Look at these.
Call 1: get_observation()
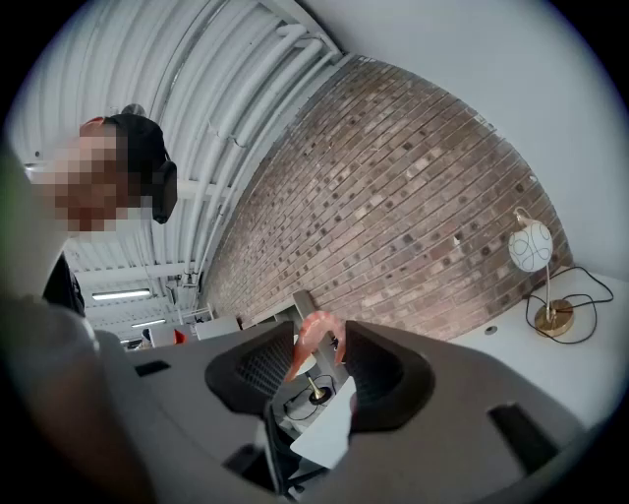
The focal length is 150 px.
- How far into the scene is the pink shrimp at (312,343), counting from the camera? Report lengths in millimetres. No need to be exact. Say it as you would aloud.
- One hundred four millimetres.
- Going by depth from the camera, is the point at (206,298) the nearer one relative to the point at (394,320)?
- No.
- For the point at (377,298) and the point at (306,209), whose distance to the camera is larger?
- The point at (306,209).
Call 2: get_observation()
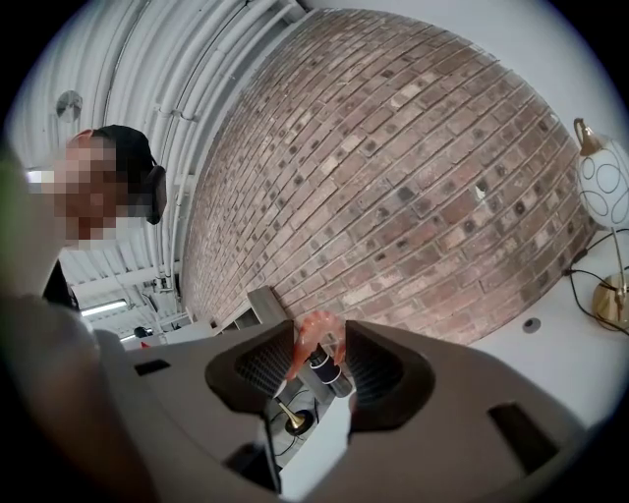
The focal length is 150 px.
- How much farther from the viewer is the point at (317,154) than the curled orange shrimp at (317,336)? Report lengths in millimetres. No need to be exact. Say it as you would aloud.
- Three hundred seventy-two millimetres.
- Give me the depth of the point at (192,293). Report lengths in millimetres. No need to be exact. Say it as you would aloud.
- One thousand eight hundred fifty-seven millimetres.
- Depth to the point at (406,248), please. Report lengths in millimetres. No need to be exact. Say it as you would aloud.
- Three hundred eighty-two millimetres.
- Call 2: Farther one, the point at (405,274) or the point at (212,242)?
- The point at (212,242).
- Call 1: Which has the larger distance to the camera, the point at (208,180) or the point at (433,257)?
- The point at (208,180).
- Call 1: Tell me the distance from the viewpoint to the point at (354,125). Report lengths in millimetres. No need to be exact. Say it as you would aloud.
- Seven hundred two millimetres.
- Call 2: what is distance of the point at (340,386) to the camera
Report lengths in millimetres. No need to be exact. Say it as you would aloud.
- Four hundred fifty-seven millimetres.
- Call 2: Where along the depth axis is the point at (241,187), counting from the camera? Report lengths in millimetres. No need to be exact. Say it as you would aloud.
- Seven hundred thirty-three millimetres.
